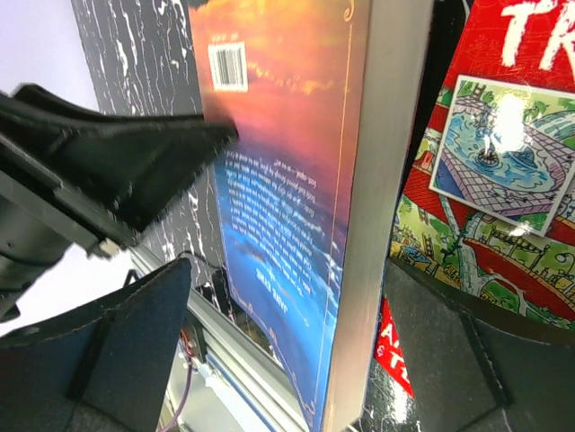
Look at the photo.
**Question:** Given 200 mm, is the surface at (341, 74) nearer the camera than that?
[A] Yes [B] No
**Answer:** A

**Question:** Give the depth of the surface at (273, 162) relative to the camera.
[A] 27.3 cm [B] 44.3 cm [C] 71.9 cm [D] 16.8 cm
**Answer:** D

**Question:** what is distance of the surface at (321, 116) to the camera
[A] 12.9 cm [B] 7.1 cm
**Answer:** A

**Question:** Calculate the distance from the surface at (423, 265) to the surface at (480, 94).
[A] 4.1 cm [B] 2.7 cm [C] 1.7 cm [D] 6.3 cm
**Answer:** D

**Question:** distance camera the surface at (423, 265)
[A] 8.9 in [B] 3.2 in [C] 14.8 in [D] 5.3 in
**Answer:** D

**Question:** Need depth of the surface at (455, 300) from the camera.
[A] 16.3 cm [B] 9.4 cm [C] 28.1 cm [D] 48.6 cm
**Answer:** B

